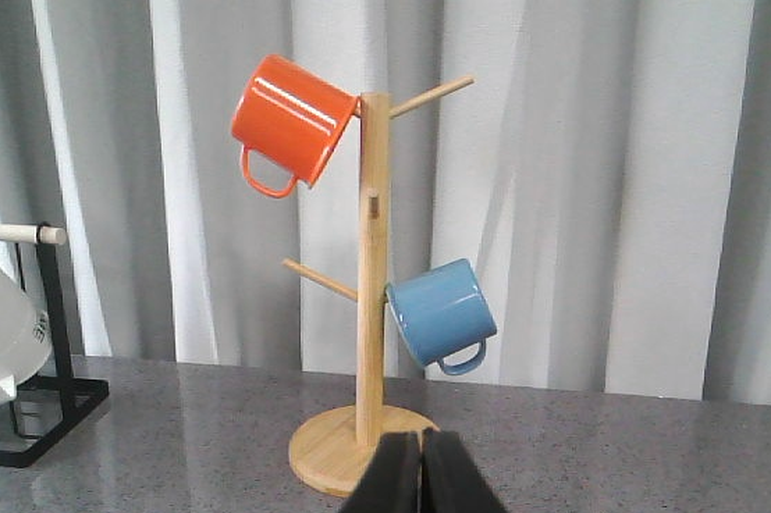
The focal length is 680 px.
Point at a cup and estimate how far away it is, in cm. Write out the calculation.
Pixel: (439, 307)
Edges: (402, 338), (486, 305)
Span in pixels = sqrt((486 - 402)^2 + (338 - 305)^2) = 90 px
Physical span: about 6.7 cm
Depth = focal length * physical span / span in pixels = 680 * 6.7 / 90 = 50.6 cm
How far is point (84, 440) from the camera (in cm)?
56.9
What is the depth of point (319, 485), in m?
0.51
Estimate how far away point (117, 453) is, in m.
0.55
